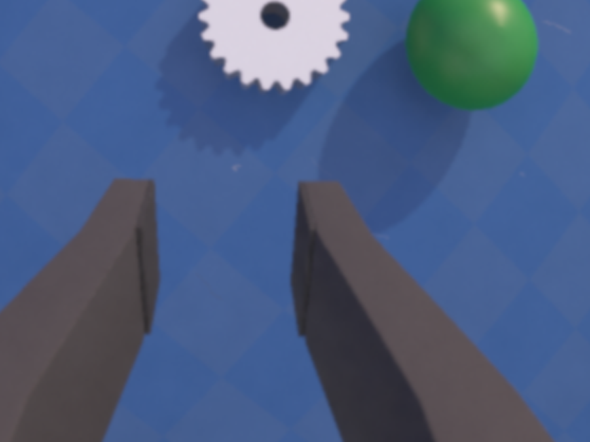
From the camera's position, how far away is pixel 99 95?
17.7cm

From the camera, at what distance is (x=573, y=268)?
0.671ft

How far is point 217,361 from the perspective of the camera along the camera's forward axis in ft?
0.63

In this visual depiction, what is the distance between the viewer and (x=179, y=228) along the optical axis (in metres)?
0.19

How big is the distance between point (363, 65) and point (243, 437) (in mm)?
139

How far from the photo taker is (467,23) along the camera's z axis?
0.15 metres

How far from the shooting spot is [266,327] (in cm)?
19.3

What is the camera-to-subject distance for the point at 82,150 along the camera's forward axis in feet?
0.59

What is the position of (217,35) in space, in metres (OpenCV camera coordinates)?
(-0.023, -0.056, 0.163)

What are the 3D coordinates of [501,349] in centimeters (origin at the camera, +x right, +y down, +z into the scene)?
(8.0, 5.0, 20.5)

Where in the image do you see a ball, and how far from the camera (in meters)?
[471, 42], 0.148 meters

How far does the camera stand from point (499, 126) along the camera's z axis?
7.62 inches
